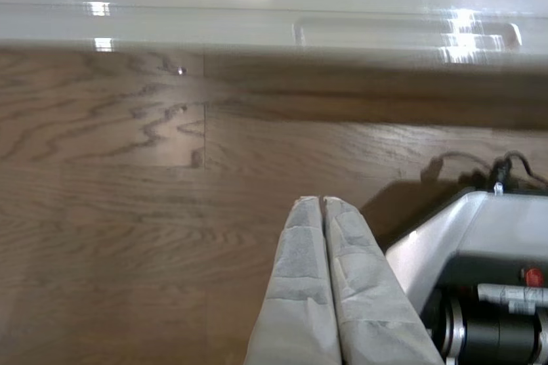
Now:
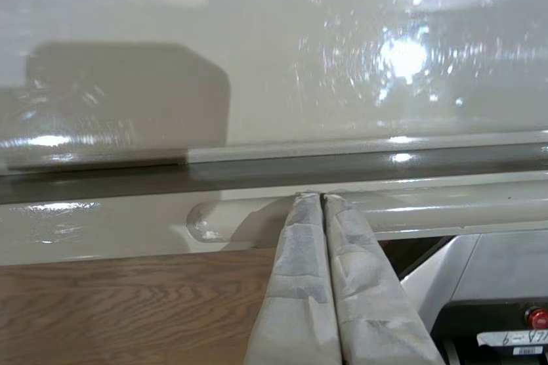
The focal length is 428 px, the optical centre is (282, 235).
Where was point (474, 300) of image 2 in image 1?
[477, 252]
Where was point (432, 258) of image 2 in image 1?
[441, 214]
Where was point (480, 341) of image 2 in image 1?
[480, 292]
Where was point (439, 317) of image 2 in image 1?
[444, 268]
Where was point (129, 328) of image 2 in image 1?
[179, 265]
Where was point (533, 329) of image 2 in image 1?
[528, 286]
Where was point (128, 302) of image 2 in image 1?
[181, 242]
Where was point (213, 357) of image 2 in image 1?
[247, 301]
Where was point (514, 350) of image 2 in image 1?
[510, 305]
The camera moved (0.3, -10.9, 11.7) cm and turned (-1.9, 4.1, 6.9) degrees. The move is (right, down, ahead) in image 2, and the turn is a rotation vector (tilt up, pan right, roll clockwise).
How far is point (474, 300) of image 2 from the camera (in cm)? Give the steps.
Match in image 1: (477, 252)
Lens distortion: small
With the camera's turn undone = (477, 252) rotated by (1.9, -4.1, -6.9) degrees = (441, 216)
Disparity in y = 216 - 300 = -84 px
Pixels from centre = 216 - 235 = -19 px
Depth = (focal length * move down - pixels from centre * move ahead) / disparity = (428 * (-10.9) - (-19) * 11.7) / (-84) = (-4665.2 - (-222.3)) / (-84) = -4442.9 / (-84) = 52.9 cm
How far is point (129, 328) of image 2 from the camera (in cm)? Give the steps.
Match in image 1: (179, 265)
Lens distortion: small
With the camera's turn undone = (179, 265) rotated by (1.9, -4.1, -6.9) degrees = (150, 265)
Disparity in y = 265 - 328 = -63 px
Pixels from centre = 265 - 235 = 30 px
Depth = (focal length * move down - pixels from centre * move ahead) / disparity = (428 * (-10.9) - 30 * 11.7) / (-63) = (-4665.2 - 351) / (-63) = -5016.2 / (-63) = 79.6 cm
